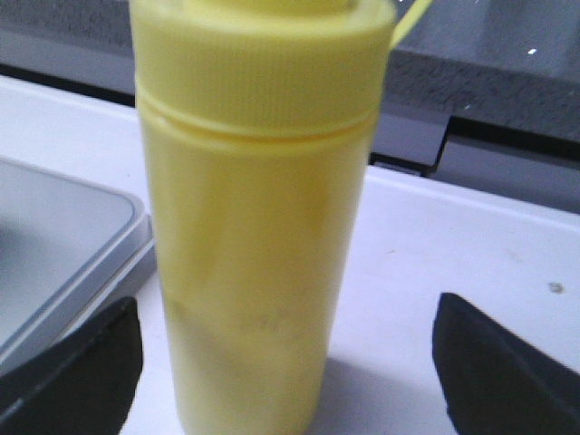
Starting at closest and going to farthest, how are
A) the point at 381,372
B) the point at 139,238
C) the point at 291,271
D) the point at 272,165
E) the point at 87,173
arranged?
the point at 272,165 < the point at 291,271 < the point at 381,372 < the point at 139,238 < the point at 87,173

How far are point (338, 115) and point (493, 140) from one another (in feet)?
0.947

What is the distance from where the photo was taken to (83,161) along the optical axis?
352 mm

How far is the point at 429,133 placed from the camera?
1.164 ft

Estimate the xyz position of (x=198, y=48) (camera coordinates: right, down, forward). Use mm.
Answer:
(-18, -32, 90)

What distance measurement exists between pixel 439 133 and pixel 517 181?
71mm

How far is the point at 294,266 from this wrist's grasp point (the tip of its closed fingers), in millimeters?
16

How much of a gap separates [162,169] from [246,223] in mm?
27

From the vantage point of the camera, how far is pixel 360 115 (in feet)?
0.343

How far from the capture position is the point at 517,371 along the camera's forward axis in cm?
8.0

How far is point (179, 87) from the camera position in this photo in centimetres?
9.7

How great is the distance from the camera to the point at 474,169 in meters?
0.360

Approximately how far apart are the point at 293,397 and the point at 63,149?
0.296 metres

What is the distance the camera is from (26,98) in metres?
0.433

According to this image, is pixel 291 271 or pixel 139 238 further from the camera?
pixel 139 238

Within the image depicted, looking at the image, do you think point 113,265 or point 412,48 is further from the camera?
point 412,48

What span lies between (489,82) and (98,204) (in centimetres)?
26.1

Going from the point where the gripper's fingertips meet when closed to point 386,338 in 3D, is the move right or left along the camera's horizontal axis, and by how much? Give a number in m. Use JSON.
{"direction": "right", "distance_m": 0.049}

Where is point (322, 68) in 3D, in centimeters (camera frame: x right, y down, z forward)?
(0.7, -2.8, 9.0)

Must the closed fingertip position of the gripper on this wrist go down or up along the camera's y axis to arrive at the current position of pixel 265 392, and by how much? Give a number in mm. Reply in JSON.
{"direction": "down", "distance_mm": 32}

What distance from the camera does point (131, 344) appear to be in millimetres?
106

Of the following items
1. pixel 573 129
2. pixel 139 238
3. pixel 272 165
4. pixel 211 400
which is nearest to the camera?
pixel 272 165

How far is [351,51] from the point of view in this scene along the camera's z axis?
92 mm

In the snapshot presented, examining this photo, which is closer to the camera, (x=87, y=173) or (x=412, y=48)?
(x=412, y=48)

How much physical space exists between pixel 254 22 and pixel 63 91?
16.89 inches

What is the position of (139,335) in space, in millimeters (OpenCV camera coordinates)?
(-37, 32, 111)

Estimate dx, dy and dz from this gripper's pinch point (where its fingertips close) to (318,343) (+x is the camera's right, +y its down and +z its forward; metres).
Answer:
(0.008, 0.015, 0.037)
